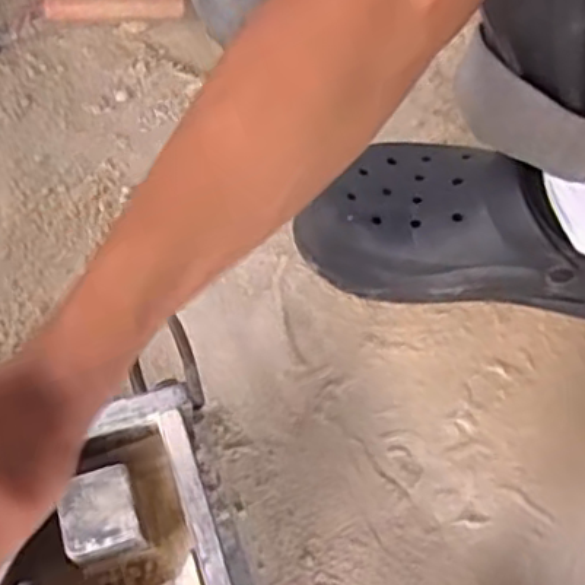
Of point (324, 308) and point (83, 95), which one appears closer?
point (324, 308)

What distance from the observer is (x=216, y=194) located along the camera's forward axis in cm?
35.9

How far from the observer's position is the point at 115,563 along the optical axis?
1.549 ft

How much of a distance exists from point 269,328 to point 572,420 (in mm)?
217

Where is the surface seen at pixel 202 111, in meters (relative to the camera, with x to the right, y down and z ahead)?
(-0.039, -0.078, 0.362)

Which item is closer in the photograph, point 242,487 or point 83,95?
point 242,487

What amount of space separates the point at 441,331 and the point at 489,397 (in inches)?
2.19

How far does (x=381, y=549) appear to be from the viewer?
0.56 m

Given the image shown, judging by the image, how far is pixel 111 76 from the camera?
71.7 cm

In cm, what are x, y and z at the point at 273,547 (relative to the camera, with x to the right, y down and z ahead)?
(-1.3, 16.5, 56.0)

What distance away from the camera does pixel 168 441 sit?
17.73 inches

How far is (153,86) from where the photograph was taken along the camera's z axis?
2.350ft

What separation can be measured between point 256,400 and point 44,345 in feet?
0.92

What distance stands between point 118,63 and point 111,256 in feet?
1.42

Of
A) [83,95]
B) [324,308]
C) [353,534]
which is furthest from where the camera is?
[83,95]

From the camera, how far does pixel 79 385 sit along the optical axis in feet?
1.08

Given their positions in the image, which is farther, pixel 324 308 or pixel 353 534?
pixel 324 308

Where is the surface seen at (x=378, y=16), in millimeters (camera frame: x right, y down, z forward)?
(36, -116, 357)

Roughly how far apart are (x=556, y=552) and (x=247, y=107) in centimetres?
36.9

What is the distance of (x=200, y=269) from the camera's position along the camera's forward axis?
0.36 meters

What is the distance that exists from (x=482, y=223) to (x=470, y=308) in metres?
0.08

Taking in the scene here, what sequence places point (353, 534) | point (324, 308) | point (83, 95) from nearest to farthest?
point (353, 534) < point (324, 308) < point (83, 95)

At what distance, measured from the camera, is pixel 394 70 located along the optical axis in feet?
1.23
